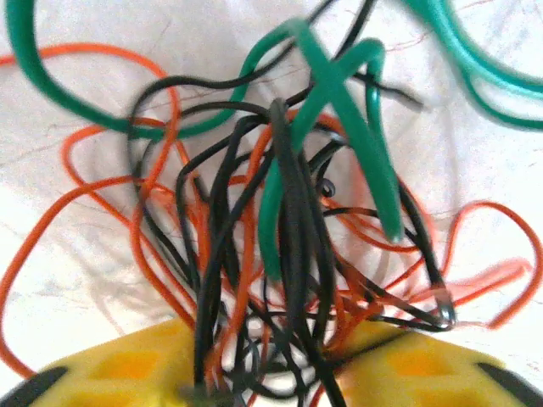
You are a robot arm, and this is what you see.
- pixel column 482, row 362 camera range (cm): 6.4
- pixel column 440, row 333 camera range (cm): 12.3
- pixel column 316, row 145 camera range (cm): 9.1
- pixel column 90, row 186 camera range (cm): 8.7
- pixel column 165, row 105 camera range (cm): 8.3
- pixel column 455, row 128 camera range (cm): 9.6
